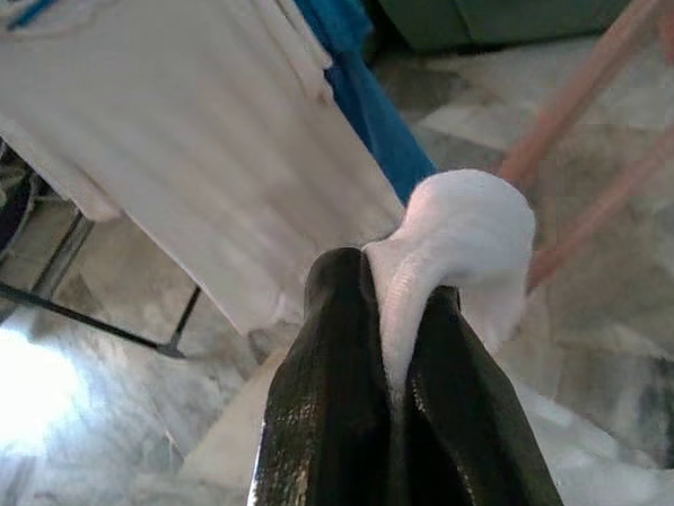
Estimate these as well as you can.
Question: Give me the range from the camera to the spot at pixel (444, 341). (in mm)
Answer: 64 mm

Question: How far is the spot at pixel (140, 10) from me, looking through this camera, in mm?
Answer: 537 mm

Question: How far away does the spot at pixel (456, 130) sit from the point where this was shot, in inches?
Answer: 40.0 in

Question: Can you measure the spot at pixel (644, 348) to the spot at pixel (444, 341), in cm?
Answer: 76.3 cm

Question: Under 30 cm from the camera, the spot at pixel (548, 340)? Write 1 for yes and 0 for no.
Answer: 0

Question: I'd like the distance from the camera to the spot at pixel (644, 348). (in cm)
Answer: 66.8 cm

